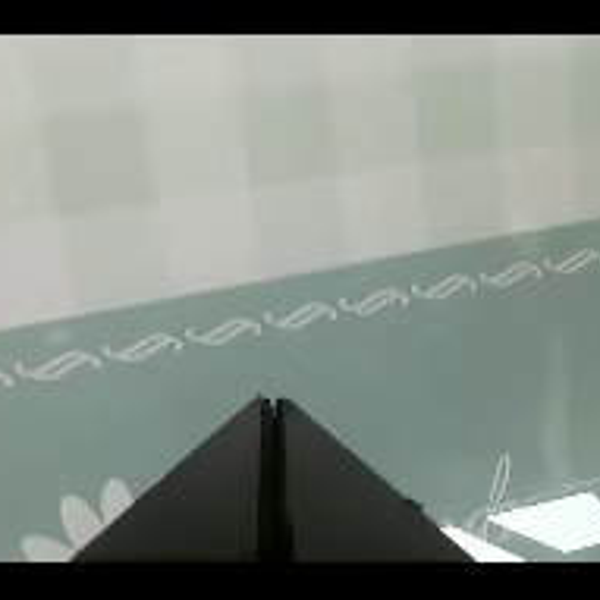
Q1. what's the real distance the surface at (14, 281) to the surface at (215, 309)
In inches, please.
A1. 3.2

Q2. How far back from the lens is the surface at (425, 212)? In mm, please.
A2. 343

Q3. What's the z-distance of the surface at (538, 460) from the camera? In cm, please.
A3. 38.0

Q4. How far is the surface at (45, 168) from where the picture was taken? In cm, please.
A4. 29.5

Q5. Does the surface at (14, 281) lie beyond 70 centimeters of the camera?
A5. No.

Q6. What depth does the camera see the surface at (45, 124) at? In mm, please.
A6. 292

